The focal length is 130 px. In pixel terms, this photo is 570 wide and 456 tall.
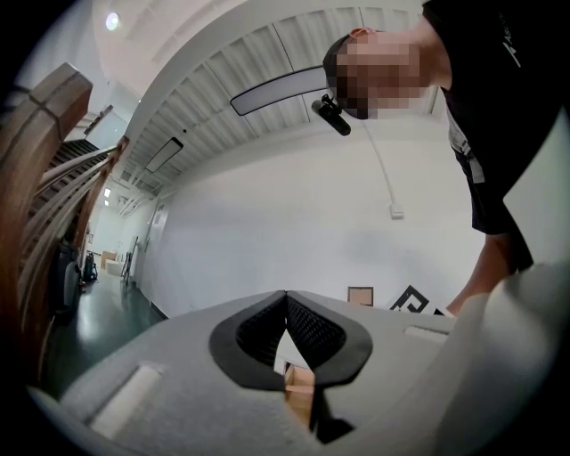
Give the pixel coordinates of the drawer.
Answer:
(298, 392)

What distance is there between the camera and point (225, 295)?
1.06 metres

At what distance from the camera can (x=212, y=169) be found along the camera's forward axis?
189.4 centimetres

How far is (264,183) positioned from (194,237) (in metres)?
1.09

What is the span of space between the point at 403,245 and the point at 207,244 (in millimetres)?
1747

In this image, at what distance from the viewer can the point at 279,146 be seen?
4.856ft

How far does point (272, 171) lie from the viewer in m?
1.35

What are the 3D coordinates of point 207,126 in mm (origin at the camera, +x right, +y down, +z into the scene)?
(-1145, -1431, 1522)

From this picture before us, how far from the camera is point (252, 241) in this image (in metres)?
1.14

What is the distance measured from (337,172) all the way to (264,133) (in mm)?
1300

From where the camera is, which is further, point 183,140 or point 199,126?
point 183,140

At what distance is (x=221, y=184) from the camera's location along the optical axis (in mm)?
1624

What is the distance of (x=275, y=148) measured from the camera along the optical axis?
4.881ft

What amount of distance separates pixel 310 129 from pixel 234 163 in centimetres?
108.5

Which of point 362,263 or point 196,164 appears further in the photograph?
point 196,164

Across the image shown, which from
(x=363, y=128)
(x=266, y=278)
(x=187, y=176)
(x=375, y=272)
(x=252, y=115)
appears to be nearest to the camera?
(x=375, y=272)

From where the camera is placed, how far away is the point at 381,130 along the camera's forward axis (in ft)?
3.49

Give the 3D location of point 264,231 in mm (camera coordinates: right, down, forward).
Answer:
(-187, 50, 1132)
